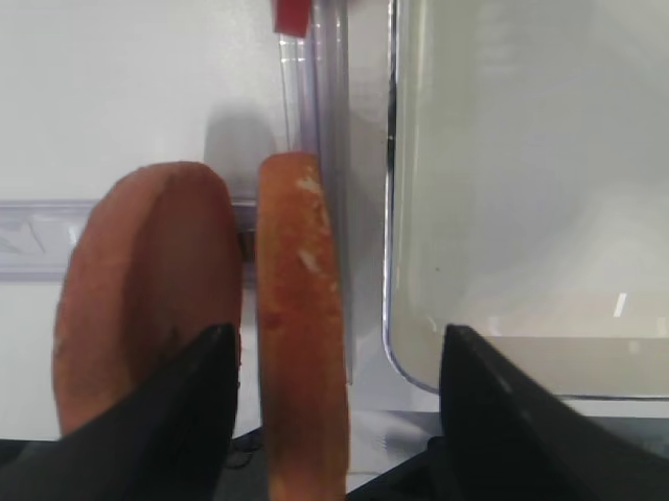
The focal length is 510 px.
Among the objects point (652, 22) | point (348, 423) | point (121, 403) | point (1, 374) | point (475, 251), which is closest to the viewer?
point (121, 403)

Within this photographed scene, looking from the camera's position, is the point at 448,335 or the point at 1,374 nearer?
the point at 448,335

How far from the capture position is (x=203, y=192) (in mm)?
144

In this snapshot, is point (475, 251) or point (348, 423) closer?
point (348, 423)

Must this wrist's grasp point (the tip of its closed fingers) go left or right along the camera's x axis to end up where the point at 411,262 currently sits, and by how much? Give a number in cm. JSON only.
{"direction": "right", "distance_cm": 2.8}

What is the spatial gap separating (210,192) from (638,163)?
0.142 meters

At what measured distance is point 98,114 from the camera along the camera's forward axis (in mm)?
178

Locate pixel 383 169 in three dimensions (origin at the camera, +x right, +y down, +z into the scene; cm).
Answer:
(1.7, -2.0, 18.0)

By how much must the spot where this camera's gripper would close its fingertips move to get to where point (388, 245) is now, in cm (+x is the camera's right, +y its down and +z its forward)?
(1.9, -2.1, 7.2)

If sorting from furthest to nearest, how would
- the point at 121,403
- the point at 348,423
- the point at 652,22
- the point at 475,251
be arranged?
the point at 475,251 > the point at 652,22 > the point at 348,423 > the point at 121,403

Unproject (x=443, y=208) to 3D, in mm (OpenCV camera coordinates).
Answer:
(40, -7, 188)

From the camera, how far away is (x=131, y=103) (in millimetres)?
175

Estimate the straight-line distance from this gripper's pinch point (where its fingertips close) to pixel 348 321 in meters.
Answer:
0.089

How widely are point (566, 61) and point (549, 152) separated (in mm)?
30

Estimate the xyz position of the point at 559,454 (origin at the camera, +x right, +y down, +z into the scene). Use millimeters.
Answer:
(30, 30, 68)

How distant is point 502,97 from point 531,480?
0.419ft

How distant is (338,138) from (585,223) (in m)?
0.095

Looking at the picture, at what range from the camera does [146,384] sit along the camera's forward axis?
0.291ft

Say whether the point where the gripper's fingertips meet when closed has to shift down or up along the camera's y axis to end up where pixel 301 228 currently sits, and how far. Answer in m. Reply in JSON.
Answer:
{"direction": "up", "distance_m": 0.028}

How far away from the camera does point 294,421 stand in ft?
0.328

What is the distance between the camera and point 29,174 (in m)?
0.189

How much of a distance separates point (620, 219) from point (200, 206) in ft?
0.480

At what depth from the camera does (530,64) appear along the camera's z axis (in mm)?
164

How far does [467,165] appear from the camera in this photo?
0.180m

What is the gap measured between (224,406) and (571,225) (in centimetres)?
14.1

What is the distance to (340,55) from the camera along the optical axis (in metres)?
0.164

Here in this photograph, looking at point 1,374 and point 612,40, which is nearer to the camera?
point 612,40
